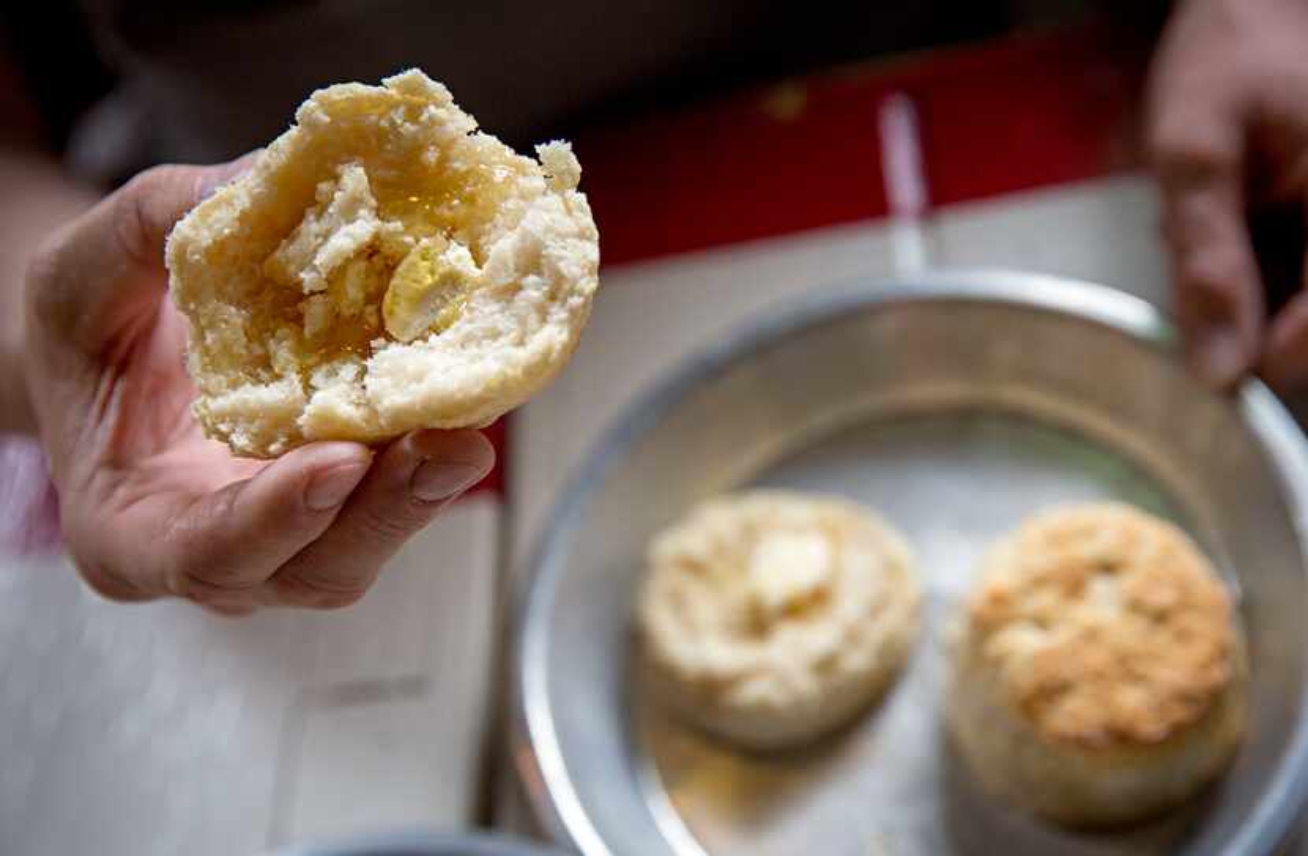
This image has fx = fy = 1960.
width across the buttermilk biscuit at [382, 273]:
0.071 m
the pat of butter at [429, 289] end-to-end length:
0.019 m
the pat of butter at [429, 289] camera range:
0.326 m
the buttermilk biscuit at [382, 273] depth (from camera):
0.331 m
